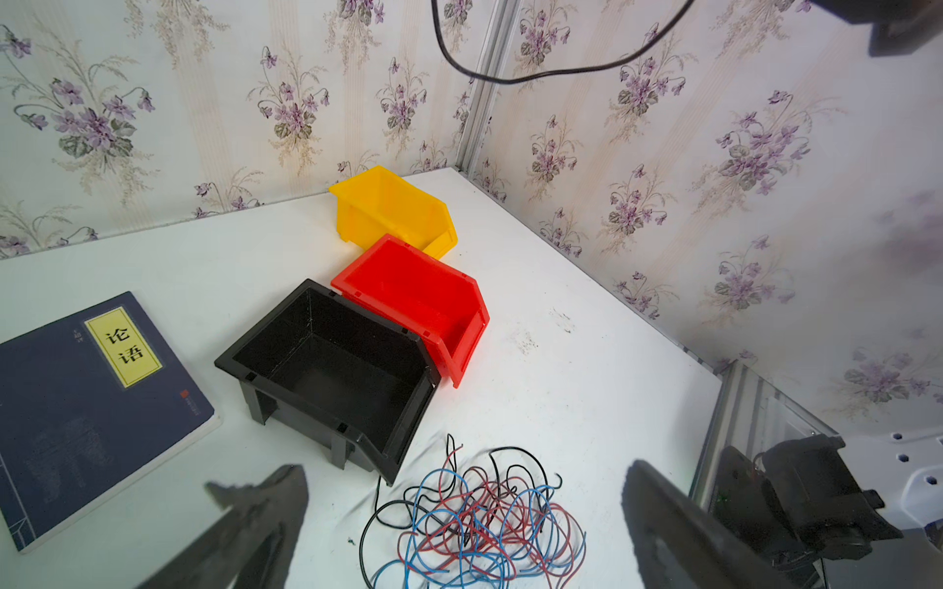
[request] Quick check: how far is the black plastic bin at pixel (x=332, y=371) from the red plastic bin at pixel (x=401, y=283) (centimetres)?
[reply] 15.1 cm.
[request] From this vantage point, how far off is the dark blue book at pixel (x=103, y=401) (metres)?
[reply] 0.294 m.
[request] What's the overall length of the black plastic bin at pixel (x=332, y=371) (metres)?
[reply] 0.183 m.
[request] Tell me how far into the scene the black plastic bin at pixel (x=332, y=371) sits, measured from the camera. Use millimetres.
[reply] 383 mm.
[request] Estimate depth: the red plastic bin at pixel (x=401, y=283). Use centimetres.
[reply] 48.1 cm.
